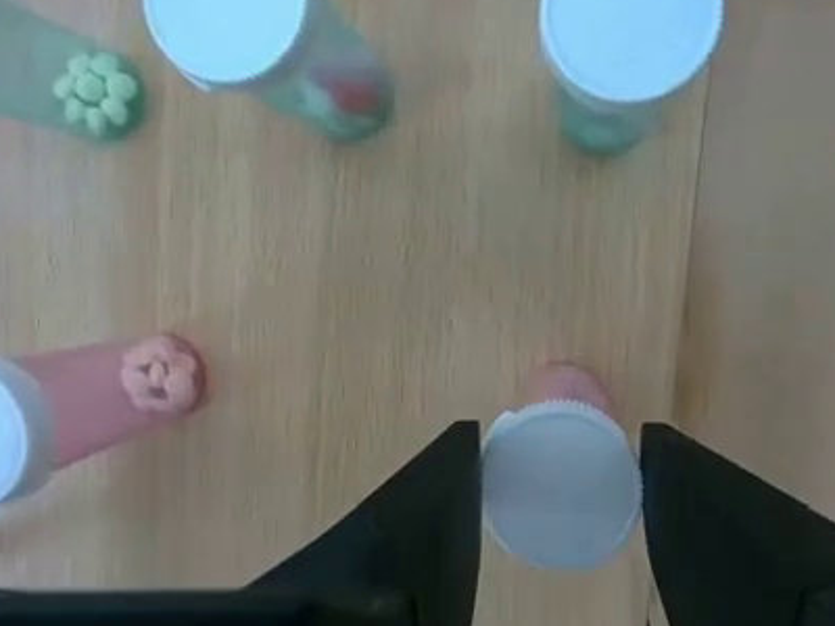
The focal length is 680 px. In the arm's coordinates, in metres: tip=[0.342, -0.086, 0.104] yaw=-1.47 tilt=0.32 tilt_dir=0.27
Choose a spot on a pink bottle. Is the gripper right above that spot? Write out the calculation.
Pink bottle: at (558, 476)
Where the gripper would land: (563, 451)
Gap right in the picture ≈ -0.001 m
Gap up in the picture ≈ -0.004 m
Picture right, in the arm's axes = (cos(yaw), sin(yaw)) = (cos(-1.47), sin(-1.47)) = (0.101, -0.995)
Picture up, in the arm's axes = (-sin(yaw), cos(yaw)) = (0.995, 0.101)
Move = gap right × picture right + gap up × picture up = -0.001 × (0.101, -0.995) + (-0.004) × (0.995, 0.101) = (-0.004, 0.001) m
Target = tip + move = (0.342, -0.086) + (-0.004, 0.001) = (0.338, -0.085) m
Length of the move = √((-0.004)² + 0.001²) = 0.004 m
Lined up (within 0.02 m)? 0.004 < 0.02, so yes
